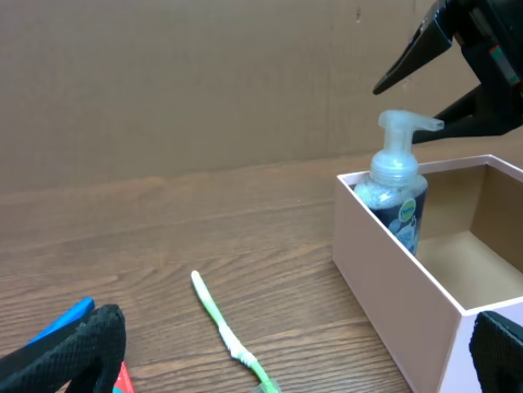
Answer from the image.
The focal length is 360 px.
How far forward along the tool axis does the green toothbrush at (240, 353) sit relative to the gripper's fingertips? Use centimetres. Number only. 12.4
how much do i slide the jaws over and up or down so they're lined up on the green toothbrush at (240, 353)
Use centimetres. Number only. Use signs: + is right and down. [-4.7, 15.9]
